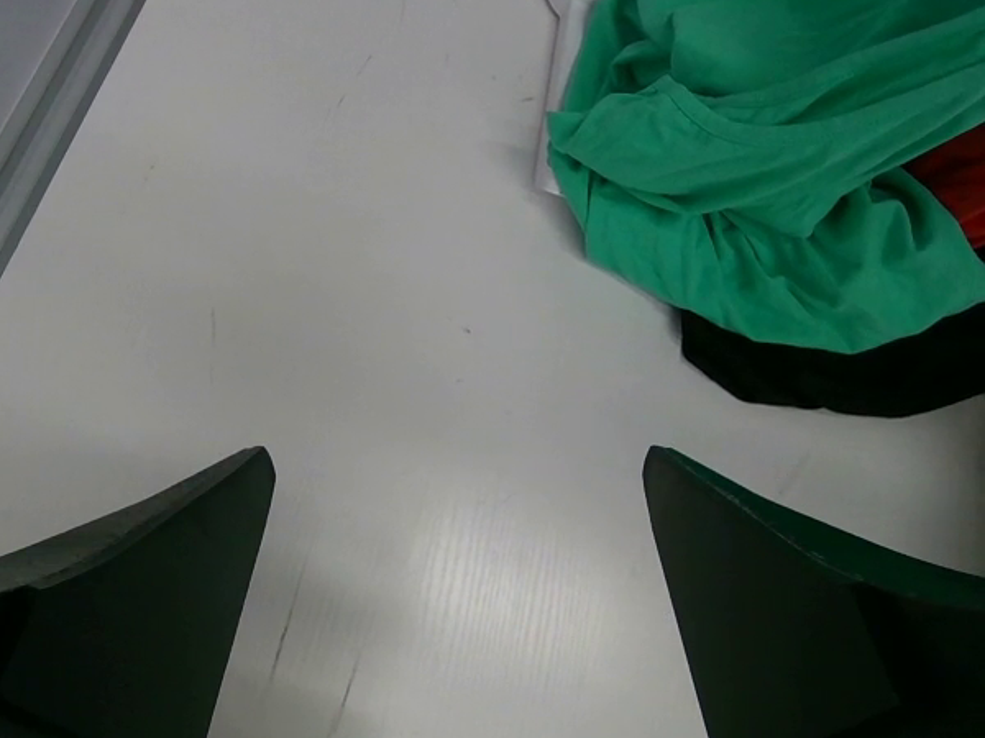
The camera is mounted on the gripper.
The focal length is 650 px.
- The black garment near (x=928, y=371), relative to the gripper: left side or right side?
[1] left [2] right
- [2] right
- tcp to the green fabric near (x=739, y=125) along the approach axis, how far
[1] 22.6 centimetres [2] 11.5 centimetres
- [1] 22.6 centimetres
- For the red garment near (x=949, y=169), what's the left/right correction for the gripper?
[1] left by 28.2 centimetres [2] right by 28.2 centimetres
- [2] right by 28.2 centimetres
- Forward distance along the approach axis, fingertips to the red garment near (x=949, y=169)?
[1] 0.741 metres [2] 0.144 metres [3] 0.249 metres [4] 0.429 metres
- [3] 0.249 metres
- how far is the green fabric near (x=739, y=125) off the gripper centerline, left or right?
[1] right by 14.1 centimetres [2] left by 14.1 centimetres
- [1] right by 14.1 centimetres
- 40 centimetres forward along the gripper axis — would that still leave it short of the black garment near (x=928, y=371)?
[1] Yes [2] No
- [2] No
